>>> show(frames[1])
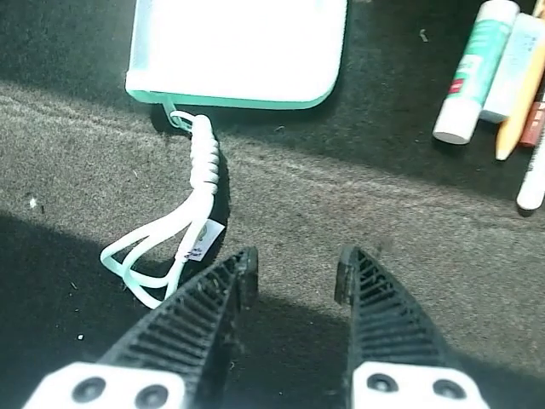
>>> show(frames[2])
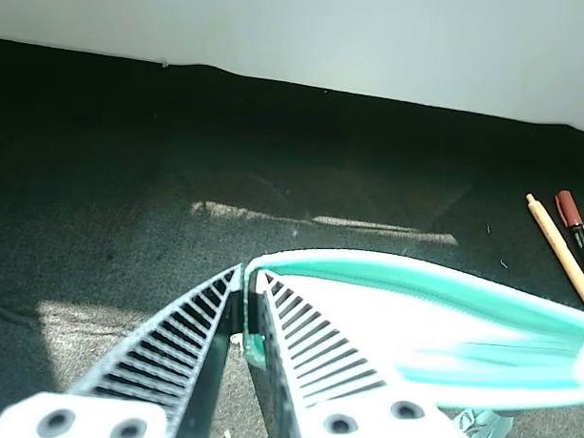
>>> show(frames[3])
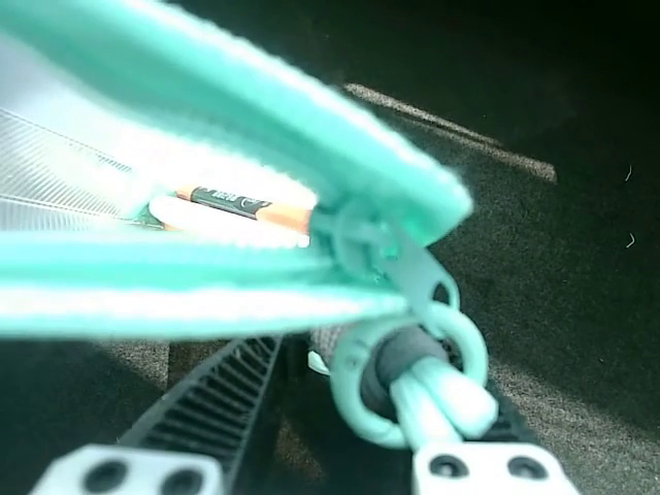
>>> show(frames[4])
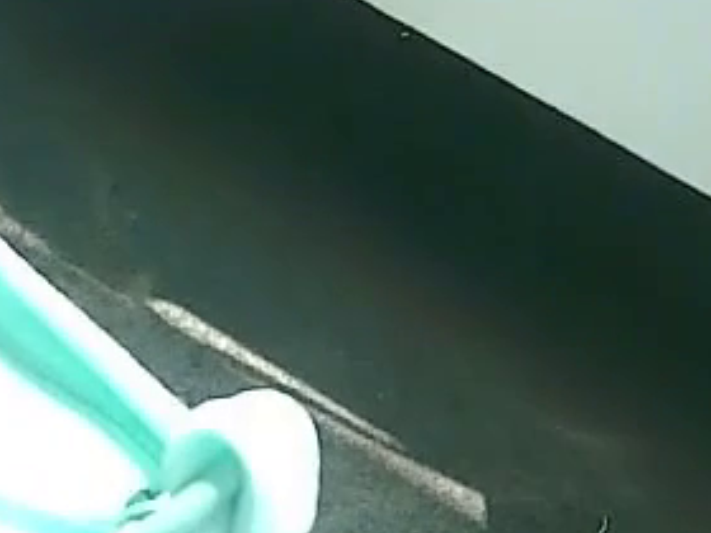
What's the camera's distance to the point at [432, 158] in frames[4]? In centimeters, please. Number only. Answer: 46.3
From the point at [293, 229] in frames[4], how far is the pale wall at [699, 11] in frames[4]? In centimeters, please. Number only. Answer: 16.5
